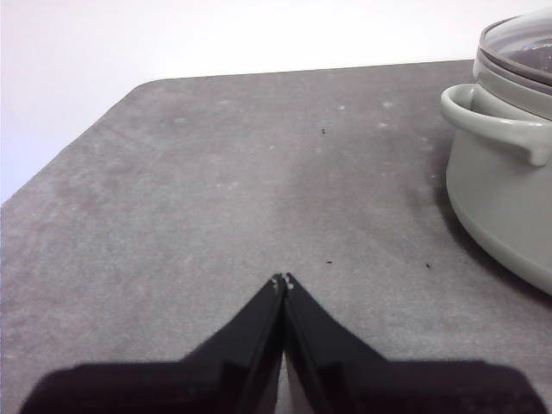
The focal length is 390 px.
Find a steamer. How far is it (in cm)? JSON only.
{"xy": [504, 191], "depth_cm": 24.6}
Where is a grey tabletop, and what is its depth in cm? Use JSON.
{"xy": [216, 191], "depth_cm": 41.1}
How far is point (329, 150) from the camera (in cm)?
46.2
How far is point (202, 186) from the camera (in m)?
0.42
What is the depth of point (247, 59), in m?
0.75
